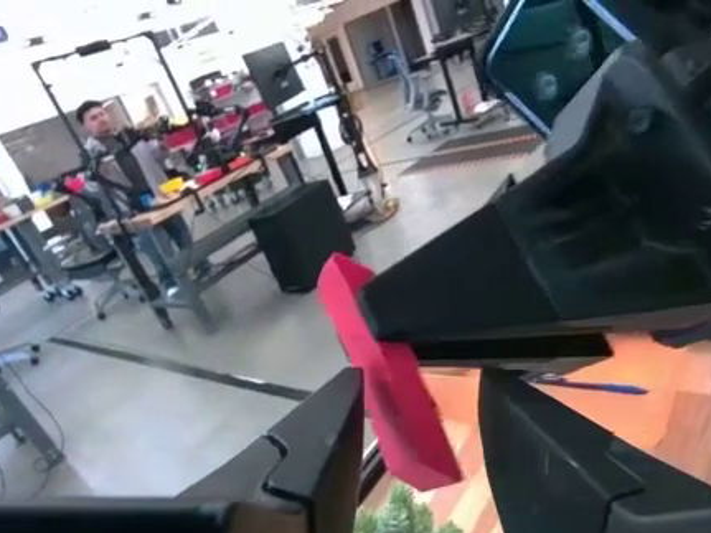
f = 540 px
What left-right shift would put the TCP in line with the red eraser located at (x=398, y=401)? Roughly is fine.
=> left 7 mm
